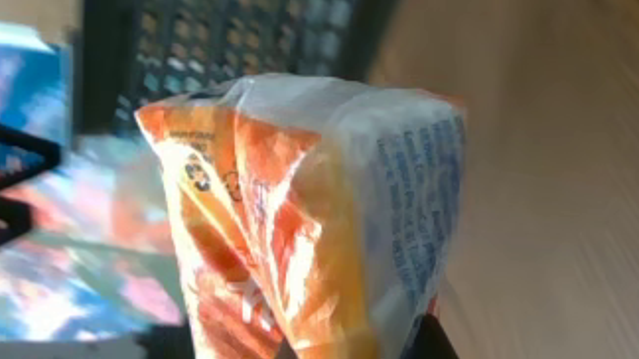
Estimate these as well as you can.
<question>From where this photo was taken, how far away is the point at (231,10)?</question>
<answer>Depth: 55.7 centimeters.</answer>
<question>Find the difference in distance from the camera, the point at (99,300) versus the point at (432,28).</question>
<answer>About 85.1 centimeters further away.</answer>
<question>Quick one: depth of the point at (490,245)?</question>
<answer>Depth: 35.7 centimeters.</answer>
